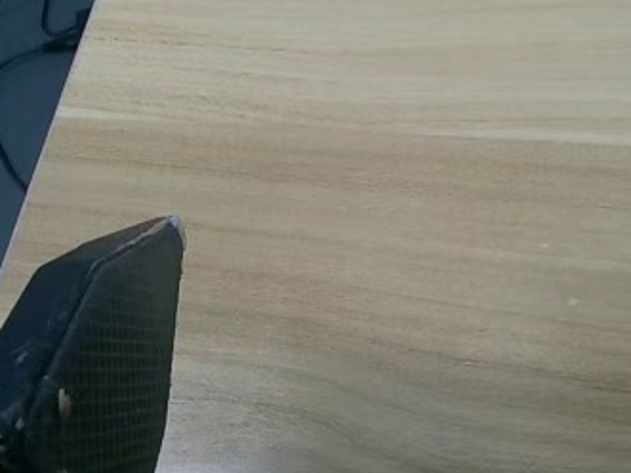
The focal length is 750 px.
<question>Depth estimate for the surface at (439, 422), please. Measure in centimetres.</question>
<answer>15.2 centimetres.</answer>
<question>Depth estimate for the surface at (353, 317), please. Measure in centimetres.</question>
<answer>16.4 centimetres.</answer>
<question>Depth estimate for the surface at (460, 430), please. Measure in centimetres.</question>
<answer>15.0 centimetres.</answer>
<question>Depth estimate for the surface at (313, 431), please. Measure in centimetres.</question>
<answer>15.5 centimetres.</answer>
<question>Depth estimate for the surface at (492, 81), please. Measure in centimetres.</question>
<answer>18.2 centimetres.</answer>
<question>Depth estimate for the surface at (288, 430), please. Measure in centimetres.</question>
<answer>15.6 centimetres.</answer>
